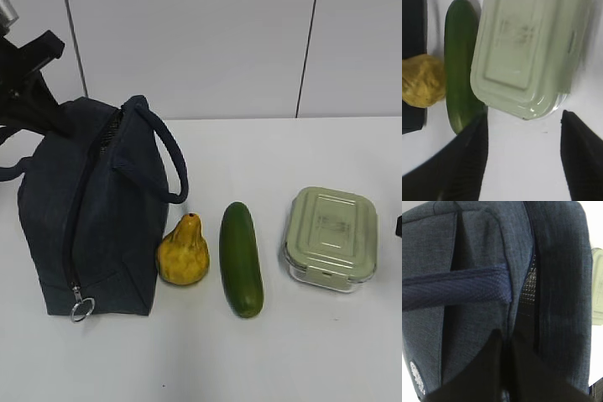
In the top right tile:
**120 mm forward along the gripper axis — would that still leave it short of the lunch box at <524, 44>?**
no

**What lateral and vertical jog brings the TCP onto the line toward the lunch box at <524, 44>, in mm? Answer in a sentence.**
Shift 3 mm right and 17 mm up.

